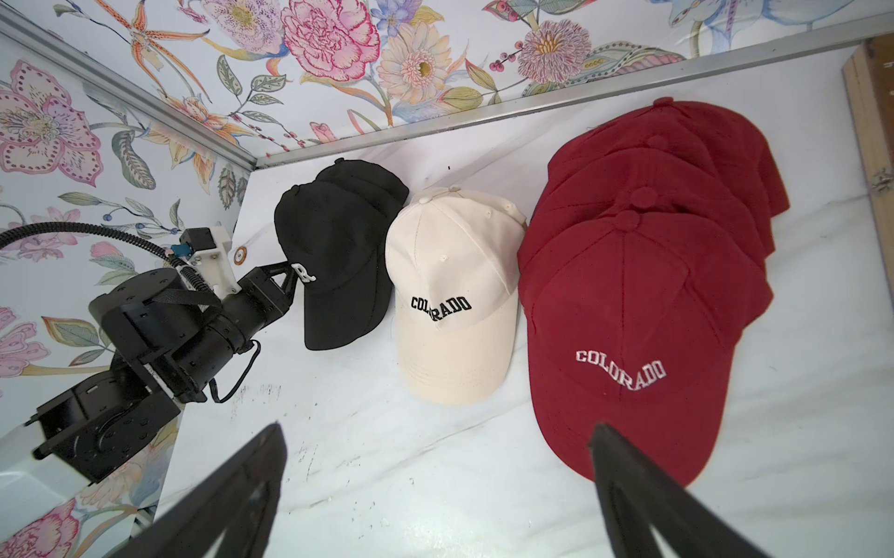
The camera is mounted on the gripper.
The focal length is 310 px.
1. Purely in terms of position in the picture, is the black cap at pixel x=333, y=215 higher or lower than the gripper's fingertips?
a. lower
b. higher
b
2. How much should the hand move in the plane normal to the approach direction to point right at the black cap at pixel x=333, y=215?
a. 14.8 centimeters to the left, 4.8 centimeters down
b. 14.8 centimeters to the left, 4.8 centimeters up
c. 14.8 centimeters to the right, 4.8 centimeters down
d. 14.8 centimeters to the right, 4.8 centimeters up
a
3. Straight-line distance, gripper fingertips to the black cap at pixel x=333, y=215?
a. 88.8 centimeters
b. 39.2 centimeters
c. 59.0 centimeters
b
